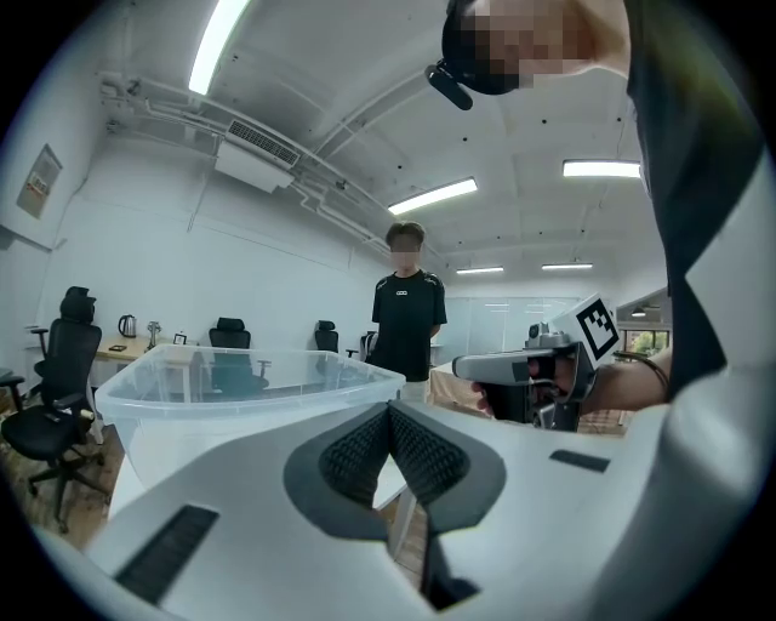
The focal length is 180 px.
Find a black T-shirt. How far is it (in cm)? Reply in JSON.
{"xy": [408, 305], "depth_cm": 109.2}
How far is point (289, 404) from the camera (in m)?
0.256
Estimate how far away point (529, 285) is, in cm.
452.8
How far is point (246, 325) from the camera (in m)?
2.098
